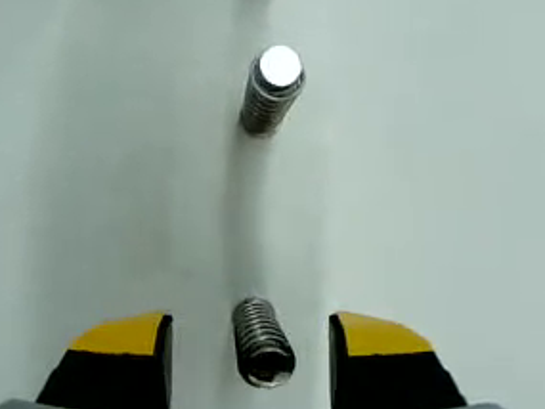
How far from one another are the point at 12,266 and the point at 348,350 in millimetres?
141

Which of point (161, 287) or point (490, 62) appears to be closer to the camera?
point (161, 287)

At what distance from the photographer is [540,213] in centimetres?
17.8

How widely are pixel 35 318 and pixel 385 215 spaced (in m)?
0.157

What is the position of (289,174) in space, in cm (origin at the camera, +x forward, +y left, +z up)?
(16.3, -0.7, 1.2)

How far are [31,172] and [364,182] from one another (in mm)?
142

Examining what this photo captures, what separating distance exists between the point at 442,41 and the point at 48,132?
7.43 inches

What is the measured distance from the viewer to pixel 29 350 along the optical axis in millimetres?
148

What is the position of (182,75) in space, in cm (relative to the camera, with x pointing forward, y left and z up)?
(15.9, 3.8, 5.3)

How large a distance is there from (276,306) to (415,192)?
7.7 cm

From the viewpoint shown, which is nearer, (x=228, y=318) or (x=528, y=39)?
(x=228, y=318)

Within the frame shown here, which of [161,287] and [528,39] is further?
[528,39]

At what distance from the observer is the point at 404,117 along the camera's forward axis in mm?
170

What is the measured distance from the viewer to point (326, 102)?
0.545 feet

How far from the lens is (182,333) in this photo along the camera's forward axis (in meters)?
0.157

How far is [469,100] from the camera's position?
175mm

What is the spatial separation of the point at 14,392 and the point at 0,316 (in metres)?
0.039

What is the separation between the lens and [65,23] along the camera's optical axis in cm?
15.3

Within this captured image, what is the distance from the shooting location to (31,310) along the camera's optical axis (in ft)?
0.489

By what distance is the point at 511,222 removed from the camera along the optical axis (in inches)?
6.92

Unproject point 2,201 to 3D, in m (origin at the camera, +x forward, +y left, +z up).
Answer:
(0.148, 0.117, -0.004)
